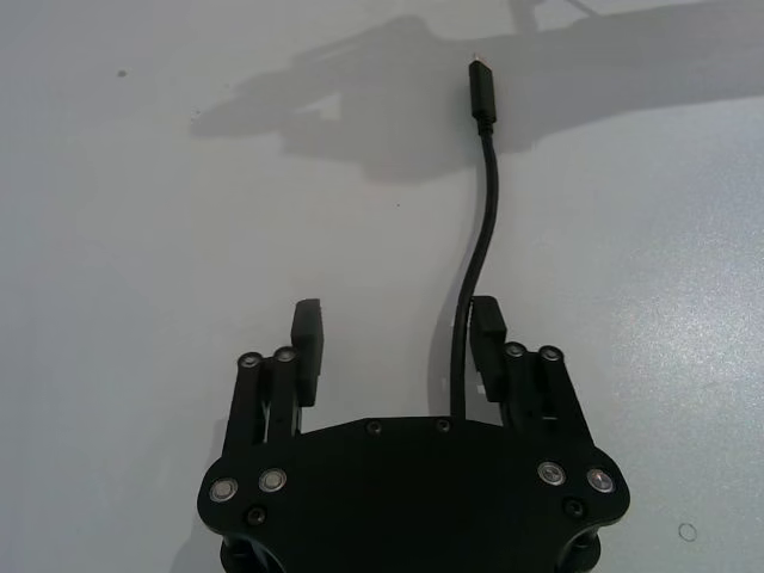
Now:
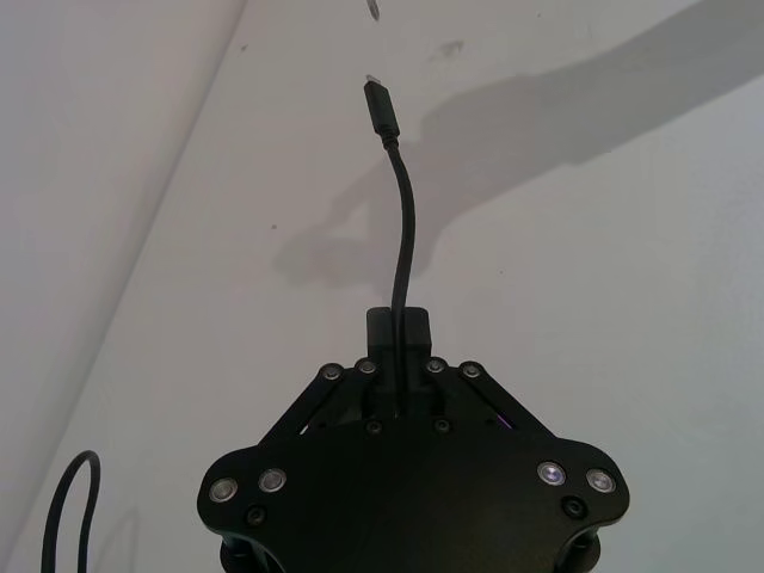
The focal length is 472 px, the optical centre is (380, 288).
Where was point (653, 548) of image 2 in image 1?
hidden
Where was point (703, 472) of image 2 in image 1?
hidden
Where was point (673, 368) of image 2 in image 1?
[575, 364]
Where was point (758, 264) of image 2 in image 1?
[683, 280]
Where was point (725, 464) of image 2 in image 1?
hidden
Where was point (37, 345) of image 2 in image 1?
out of view
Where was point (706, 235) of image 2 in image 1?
[643, 237]
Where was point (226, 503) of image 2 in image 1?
on the gripper
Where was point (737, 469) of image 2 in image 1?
hidden
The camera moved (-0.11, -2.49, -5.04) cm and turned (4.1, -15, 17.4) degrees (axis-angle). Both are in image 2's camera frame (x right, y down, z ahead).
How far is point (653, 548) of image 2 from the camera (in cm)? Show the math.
Same point in image 1: hidden, so can't triangulate
Estimated depth ~ 19.3 cm
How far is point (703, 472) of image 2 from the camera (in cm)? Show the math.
Same point in image 1: hidden, so can't triangulate
Estimated depth ~ 19.4 cm
